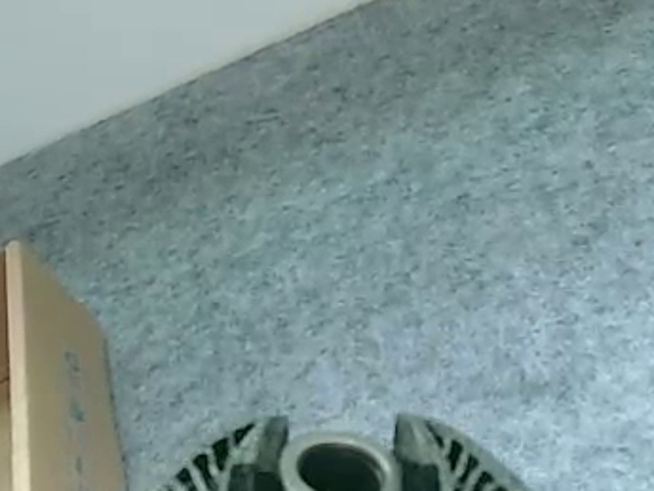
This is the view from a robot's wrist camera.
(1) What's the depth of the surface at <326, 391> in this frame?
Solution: 26.9 cm
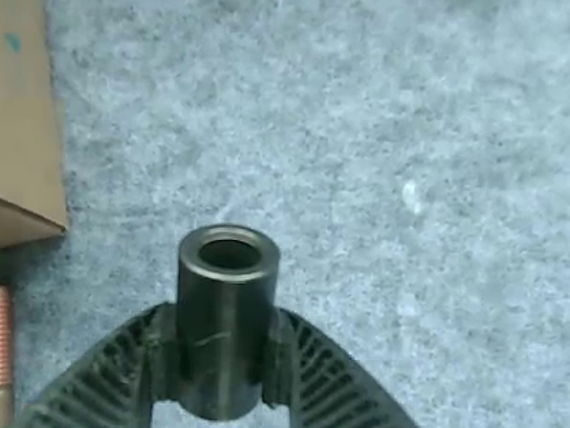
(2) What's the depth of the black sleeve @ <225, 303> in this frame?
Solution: 10.5 cm
